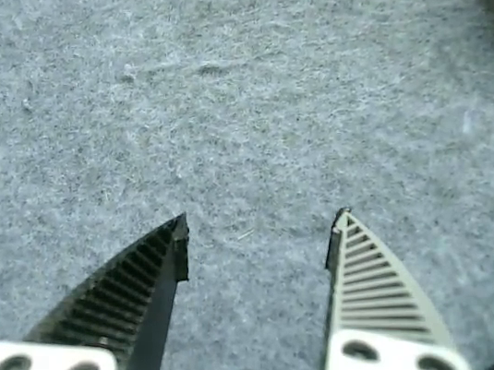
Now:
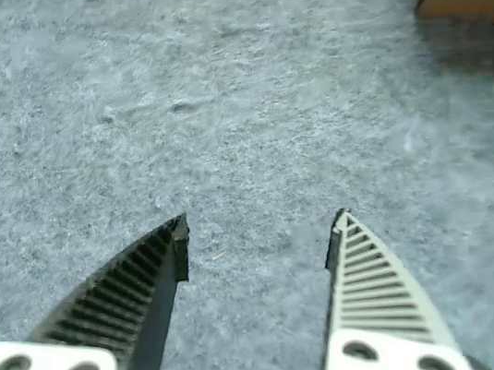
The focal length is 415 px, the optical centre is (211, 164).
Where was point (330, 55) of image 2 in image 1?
[379, 22]
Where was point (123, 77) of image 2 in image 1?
[145, 33]
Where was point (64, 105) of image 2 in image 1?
[80, 60]
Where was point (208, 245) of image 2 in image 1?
[232, 223]
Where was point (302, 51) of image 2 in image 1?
[347, 15]
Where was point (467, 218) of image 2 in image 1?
out of view
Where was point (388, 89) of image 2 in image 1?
[443, 62]
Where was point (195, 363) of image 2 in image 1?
[211, 349]
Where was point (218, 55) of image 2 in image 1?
[253, 15]
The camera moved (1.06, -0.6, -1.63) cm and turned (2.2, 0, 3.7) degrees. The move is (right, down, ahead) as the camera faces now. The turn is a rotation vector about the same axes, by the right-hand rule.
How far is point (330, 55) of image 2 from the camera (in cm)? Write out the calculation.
Same point in image 1: (379, 22)
Lens distortion: small
Without the rotation = (379, 22) rotated by (-2.2, 0, -3.7) degrees = (368, 29)
Shift in x = 368 - 330 = 38 px
Pixels from centre = 368 - 211 = 157 px
Depth = (focal length × move right - pixels from centre × move ahead) / shift = (415 × 1.06 - 157 × (-1.63)) / 38 = (439.9 - (-255.91)) / 38 = 695.81 / 38 = 18.3 cm
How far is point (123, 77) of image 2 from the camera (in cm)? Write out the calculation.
Same point in image 1: (145, 33)
Lens distortion: small
Without the rotation = (145, 33) rotated by (-2.2, 0, -3.7) degrees = (138, 55)
Shift in y = 55 - 77 = -22 px
Pixels from centre = 55 - 164 = -109 px
Depth = (focal length × move down - pixels from centre × move ahead) / shift = (415 × (-0.6) - (-109) × (-1.63)) / (-22) = (-249 - 177.67) / (-22) = -426.67 / (-22) = 19.4 cm
